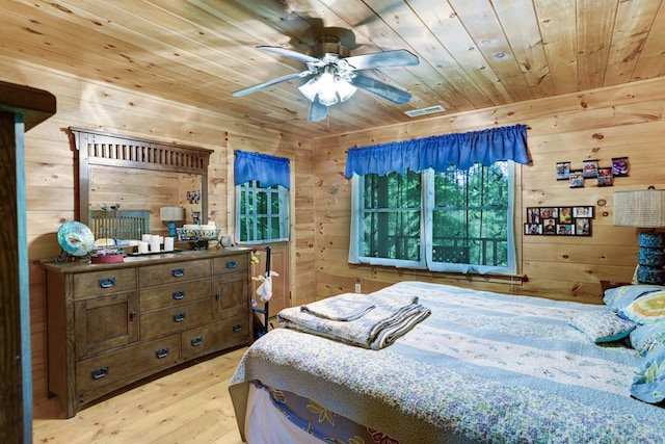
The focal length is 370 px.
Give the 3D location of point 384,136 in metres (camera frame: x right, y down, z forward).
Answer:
(0.62, -1.01, 4.34)

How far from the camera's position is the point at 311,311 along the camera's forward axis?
2.01 m

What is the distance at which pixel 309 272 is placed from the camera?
4.91 meters

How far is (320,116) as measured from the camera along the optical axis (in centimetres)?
280

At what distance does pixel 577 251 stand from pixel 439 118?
1.84 meters

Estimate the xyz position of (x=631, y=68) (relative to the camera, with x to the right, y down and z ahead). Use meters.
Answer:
(2.16, -1.11, 2.65)

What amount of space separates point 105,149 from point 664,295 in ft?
12.4

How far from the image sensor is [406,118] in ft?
13.0

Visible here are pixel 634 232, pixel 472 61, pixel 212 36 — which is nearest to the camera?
pixel 212 36

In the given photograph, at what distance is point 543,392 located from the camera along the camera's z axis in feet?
4.05

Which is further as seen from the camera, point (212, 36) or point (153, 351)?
point (153, 351)

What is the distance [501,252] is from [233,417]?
9.16 ft

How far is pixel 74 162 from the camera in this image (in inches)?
111

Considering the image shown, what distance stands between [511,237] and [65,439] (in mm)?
3722

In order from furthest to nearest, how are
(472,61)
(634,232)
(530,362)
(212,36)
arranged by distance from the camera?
1. (634,232)
2. (472,61)
3. (212,36)
4. (530,362)

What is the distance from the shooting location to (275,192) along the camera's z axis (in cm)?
450

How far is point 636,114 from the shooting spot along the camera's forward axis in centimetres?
296

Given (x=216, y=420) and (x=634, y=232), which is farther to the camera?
(x=634, y=232)

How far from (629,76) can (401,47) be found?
1.93 m

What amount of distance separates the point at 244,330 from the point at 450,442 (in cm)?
265

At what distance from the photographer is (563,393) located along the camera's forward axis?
4.05ft

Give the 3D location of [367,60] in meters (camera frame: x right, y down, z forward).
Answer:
(0.19, -0.88, 2.01)

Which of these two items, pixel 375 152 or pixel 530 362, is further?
pixel 375 152
